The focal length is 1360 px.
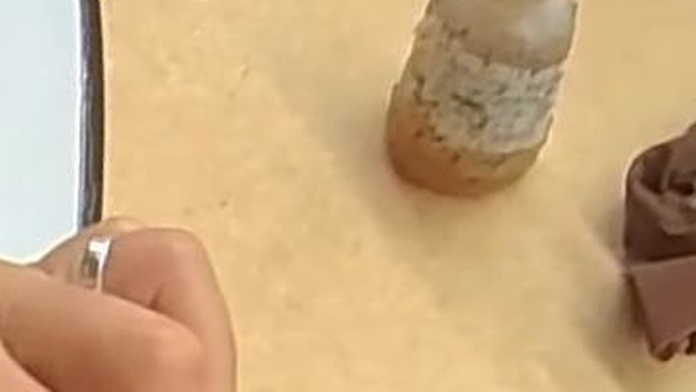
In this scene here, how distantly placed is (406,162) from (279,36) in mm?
94

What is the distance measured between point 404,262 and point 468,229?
0.111 feet

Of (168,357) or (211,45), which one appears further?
(211,45)

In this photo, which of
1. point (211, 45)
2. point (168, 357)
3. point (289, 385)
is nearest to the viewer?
point (168, 357)

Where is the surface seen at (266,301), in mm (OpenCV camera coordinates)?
(-32, 41, 534)

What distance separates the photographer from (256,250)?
0.551 m

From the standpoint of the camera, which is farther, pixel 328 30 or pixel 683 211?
pixel 328 30

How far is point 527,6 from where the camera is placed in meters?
0.503

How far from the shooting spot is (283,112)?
596 millimetres

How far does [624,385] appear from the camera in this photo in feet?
1.772

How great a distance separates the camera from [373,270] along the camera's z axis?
0.552m

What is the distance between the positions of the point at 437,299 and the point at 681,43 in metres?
0.203

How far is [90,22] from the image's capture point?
606 millimetres

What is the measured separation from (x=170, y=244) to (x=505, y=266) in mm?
342

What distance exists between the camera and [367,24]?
63.0 cm

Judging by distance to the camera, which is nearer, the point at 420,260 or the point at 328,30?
the point at 420,260

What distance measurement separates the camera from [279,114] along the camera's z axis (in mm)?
595

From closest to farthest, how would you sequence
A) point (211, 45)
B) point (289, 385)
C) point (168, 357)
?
point (168, 357), point (289, 385), point (211, 45)

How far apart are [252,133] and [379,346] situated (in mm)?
113

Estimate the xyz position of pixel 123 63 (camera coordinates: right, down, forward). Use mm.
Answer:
(-98, -58, 590)

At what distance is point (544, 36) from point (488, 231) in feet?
0.311

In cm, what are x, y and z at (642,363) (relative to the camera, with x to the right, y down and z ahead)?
(11.6, 6.6, 54.6)

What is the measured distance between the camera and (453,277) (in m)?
0.555
